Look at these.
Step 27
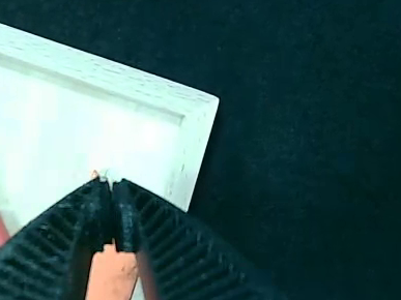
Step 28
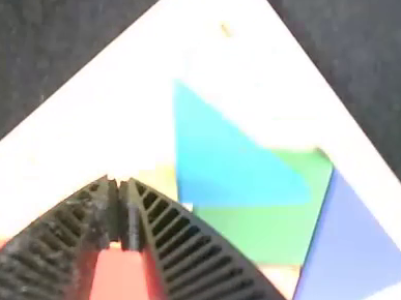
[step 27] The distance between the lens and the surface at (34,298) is 3 inches.
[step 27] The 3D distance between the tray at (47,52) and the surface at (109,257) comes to 3 inches.
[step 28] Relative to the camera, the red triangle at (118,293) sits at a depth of 6 inches.
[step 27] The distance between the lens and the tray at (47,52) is 6 inches.
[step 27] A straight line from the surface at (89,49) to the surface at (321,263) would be 5 inches long.
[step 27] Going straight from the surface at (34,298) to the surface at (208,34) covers 5 inches.
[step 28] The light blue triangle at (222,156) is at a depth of 6 inches.
